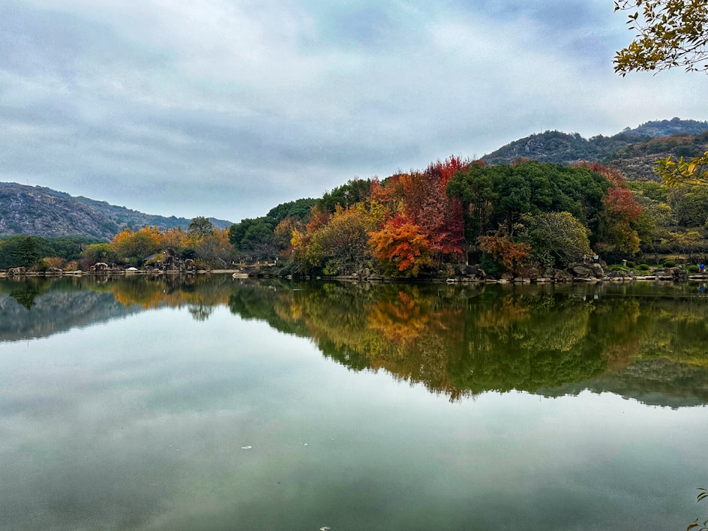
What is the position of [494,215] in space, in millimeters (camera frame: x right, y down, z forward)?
(9674, -3443, 32401)

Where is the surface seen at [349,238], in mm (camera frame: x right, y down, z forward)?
(-373, -2086, 35633)

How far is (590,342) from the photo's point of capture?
10.6 meters

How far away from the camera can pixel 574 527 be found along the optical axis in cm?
349

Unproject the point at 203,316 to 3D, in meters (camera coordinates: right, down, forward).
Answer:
(-5.38, 1.81, 16.82)

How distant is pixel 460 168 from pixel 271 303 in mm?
19603

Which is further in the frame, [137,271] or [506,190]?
[137,271]

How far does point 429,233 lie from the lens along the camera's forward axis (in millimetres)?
29948

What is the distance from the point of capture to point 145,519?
3618 millimetres

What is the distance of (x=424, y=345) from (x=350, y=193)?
36253mm

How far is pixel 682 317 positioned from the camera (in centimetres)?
1378

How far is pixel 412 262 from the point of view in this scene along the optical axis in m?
30.0

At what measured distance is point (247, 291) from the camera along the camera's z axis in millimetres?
28557

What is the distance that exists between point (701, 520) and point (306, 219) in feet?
173

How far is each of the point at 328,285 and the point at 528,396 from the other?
24865mm

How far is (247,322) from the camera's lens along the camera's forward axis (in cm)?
1511

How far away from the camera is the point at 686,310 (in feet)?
49.8

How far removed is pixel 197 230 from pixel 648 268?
58.9 m

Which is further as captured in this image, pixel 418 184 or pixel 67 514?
pixel 418 184

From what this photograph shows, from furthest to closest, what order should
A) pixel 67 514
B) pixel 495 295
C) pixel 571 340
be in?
pixel 495 295 → pixel 571 340 → pixel 67 514

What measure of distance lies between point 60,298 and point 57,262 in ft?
122

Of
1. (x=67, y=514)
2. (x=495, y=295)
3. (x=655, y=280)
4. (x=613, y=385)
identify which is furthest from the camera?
(x=655, y=280)

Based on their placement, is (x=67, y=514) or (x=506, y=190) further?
(x=506, y=190)
